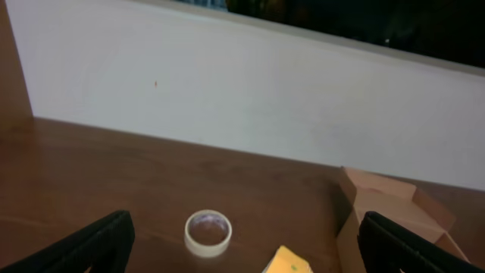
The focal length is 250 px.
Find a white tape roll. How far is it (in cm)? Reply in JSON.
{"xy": [208, 215], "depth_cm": 51.4}
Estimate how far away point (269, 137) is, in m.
0.762
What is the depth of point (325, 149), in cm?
78.5
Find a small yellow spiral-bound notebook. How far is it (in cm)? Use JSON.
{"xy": [285, 257], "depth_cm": 46.1}
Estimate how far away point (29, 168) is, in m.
0.549
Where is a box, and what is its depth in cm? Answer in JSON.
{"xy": [377, 193], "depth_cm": 59.9}
